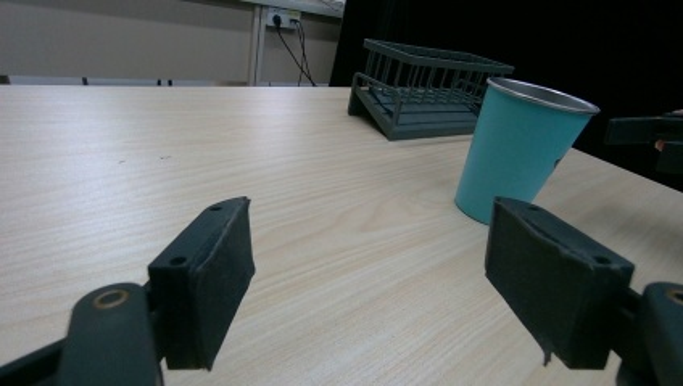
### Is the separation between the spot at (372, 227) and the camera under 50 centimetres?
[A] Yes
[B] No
[A]

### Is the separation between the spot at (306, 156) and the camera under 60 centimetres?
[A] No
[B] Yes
[B]

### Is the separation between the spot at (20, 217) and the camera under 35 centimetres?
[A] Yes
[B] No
[A]

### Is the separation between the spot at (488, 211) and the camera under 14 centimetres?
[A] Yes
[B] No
[B]

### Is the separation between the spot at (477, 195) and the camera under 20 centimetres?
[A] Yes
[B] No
[B]

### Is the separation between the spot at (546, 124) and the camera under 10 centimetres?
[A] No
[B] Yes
[A]

